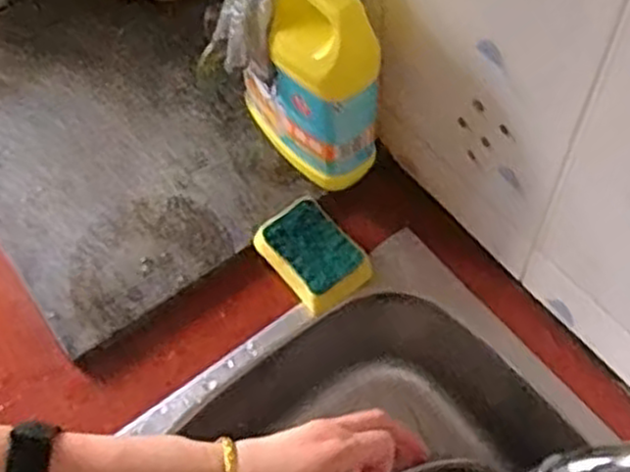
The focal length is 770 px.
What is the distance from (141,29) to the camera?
84.6cm

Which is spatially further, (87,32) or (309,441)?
(87,32)

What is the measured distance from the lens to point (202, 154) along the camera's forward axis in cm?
75.8

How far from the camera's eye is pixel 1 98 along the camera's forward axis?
81.6 cm

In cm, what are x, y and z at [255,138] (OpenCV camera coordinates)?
(-5.8, -9.7, 75.3)

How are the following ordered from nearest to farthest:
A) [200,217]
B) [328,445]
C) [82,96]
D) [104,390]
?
[328,445] < [104,390] < [200,217] < [82,96]

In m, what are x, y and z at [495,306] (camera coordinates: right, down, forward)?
(0.171, 0.066, 0.723)

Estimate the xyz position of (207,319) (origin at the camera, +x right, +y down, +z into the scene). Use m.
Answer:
(-0.094, 0.073, 0.684)

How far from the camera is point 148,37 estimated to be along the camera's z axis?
0.841 m

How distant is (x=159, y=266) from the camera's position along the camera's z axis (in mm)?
697

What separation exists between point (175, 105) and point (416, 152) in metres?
0.266

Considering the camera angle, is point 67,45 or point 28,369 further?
point 67,45

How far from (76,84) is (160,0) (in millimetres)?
135

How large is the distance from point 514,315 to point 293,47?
32.4 centimetres

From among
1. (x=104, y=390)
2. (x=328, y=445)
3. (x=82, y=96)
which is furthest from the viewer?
(x=82, y=96)

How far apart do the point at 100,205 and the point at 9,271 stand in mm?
99

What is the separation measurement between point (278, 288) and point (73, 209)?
21.2 centimetres

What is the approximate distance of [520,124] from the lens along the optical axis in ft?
1.839

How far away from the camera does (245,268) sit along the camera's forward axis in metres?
0.697

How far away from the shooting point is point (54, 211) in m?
0.730

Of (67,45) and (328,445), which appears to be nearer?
(328,445)

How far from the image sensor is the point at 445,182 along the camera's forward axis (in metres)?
0.679

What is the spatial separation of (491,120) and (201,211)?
0.287 m
